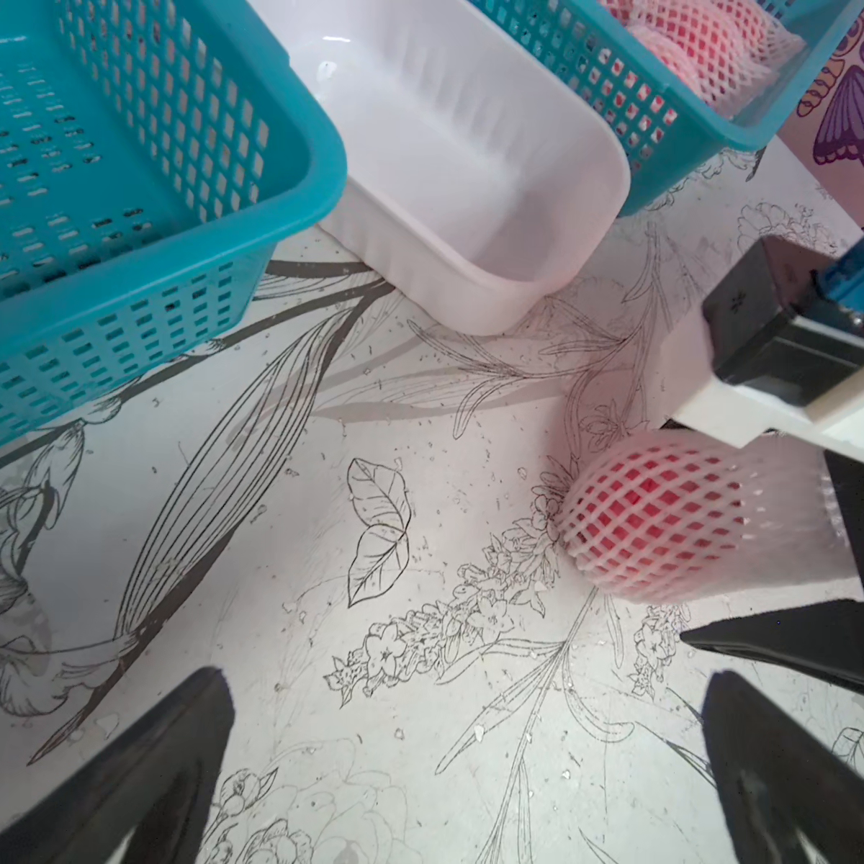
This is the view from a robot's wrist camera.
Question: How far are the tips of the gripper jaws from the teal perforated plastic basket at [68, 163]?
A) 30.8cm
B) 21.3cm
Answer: A

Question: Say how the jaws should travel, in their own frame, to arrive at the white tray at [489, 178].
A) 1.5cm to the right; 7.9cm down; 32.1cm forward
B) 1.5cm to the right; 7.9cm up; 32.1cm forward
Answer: B

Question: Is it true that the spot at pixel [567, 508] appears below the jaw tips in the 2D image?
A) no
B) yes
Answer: A

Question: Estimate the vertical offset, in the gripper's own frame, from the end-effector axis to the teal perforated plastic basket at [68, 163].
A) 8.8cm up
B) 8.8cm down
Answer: A

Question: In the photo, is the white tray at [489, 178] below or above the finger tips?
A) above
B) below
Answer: A

